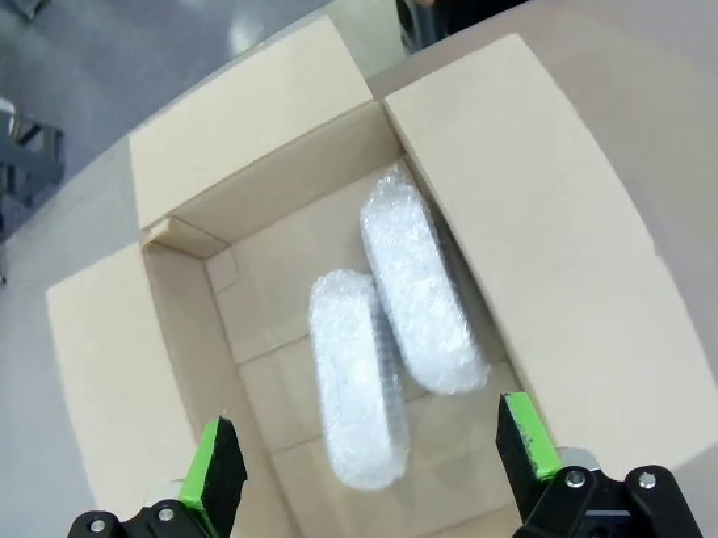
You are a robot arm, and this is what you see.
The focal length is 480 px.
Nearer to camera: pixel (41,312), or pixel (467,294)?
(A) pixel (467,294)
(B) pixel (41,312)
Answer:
(A) pixel (467,294)
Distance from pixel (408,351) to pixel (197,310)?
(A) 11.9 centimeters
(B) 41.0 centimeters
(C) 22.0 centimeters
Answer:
(C) 22.0 centimeters
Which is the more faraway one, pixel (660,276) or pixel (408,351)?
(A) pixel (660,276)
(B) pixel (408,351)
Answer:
(B) pixel (408,351)
